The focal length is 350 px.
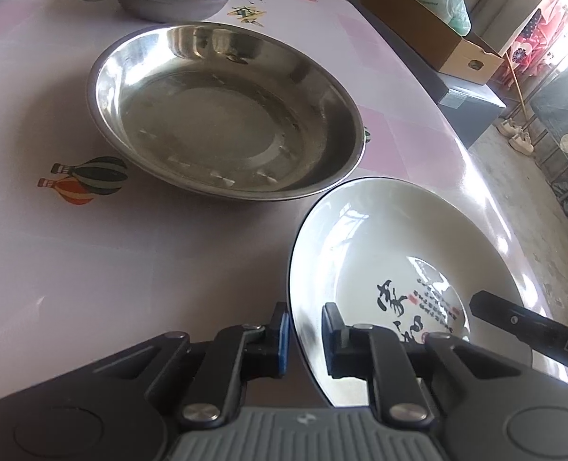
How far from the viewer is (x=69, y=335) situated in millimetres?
138

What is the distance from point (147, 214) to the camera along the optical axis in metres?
0.190

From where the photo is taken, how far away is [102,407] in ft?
0.191

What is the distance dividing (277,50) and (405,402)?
29.6 cm

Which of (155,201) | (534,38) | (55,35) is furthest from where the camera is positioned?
(534,38)

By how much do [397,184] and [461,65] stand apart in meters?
0.814

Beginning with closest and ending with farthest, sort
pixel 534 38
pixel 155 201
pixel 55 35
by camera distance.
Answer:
pixel 155 201 < pixel 55 35 < pixel 534 38

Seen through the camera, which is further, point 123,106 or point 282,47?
point 282,47

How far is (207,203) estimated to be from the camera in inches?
8.24

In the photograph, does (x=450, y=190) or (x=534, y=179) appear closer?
(x=450, y=190)

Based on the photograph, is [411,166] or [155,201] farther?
[411,166]

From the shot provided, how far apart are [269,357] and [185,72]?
0.800ft

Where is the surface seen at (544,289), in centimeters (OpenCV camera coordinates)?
(108.7, 25.2, 116.1)

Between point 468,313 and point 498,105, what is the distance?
3.189 feet

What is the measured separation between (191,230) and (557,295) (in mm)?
1617

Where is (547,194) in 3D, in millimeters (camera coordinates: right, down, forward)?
(1610, -224, 1709)

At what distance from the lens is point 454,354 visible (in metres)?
0.080

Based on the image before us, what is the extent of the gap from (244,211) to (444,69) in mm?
818

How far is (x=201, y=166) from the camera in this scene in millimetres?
220

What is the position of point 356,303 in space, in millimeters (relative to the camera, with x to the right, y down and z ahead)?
(38, 39, 182)

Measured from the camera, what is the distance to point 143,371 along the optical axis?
0.073 metres

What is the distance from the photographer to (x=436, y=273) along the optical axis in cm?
21.3

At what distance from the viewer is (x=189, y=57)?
0.847 ft
